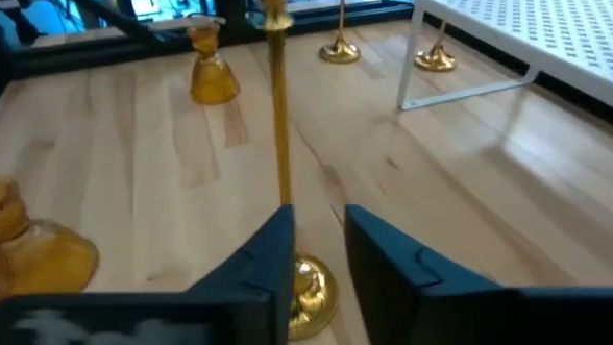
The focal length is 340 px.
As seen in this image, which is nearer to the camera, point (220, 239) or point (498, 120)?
point (220, 239)

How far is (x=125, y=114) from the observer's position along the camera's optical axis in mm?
431

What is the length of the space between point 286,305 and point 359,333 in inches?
6.77

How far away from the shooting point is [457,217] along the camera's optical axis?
306mm

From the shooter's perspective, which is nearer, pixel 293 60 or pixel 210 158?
pixel 210 158

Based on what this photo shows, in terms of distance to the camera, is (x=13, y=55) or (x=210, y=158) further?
(x=13, y=55)

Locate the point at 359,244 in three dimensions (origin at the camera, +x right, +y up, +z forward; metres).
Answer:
(0.014, -0.019, 0.090)

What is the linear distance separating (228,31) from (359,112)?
30.0cm

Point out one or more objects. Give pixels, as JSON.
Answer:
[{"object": "tall central holder", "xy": [277, 104]}]

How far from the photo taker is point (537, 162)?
36.0cm

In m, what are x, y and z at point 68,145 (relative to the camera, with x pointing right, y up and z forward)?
(-0.279, 0.032, 0.384)

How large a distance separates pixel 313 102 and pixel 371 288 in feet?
1.271

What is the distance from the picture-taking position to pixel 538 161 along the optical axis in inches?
14.22

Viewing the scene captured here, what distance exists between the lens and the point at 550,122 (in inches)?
16.28

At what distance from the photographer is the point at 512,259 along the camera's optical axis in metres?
0.275

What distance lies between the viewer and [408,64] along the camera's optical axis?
39.7cm

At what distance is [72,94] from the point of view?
471 mm

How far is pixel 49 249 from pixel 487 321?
29.2 centimetres
